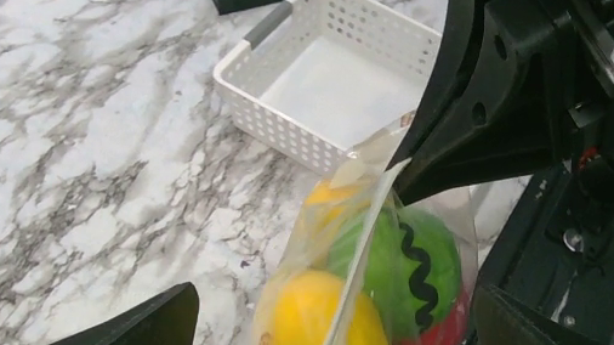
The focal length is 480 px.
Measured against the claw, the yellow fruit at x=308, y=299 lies left.
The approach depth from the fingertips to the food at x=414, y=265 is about 7 cm.
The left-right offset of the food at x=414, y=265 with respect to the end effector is 4 cm right.
